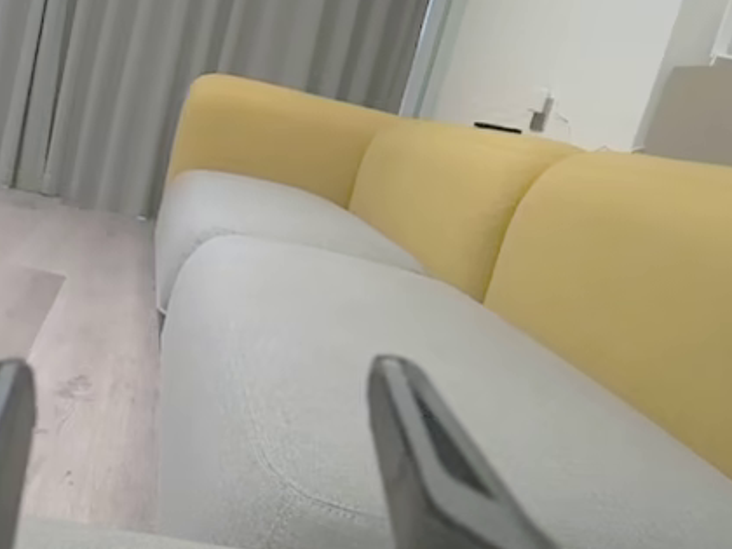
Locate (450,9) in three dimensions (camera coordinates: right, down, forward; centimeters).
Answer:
(30.8, -102.3, 347.5)

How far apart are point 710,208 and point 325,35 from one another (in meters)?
2.68

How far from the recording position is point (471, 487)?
0.09 meters

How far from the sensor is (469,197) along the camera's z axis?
1945 mm

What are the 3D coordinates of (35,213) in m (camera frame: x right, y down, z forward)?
(-1.213, -0.231, 3.002)

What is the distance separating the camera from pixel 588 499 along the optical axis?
0.74 metres

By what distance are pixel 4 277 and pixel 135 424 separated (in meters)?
0.90

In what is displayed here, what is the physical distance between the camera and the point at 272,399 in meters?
0.78

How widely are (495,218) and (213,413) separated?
43.57 inches

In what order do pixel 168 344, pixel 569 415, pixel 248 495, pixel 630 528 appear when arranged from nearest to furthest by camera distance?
1. pixel 248 495
2. pixel 630 528
3. pixel 569 415
4. pixel 168 344

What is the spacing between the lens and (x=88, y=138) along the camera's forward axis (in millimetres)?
3511

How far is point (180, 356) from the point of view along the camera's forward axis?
1165mm

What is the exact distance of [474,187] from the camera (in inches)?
76.67

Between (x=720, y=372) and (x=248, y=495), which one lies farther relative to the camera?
(x=720, y=372)

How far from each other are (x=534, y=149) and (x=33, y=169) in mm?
2382

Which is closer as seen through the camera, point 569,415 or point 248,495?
point 248,495

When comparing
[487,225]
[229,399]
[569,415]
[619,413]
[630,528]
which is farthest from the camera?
[487,225]

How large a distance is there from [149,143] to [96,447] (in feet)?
8.05

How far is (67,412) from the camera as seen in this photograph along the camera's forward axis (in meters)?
1.43

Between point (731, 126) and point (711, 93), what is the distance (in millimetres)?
111

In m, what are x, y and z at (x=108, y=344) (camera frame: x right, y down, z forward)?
(-0.569, 0.154, 1.827)

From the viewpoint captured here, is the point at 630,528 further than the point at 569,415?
No

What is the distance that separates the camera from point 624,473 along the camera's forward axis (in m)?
0.82
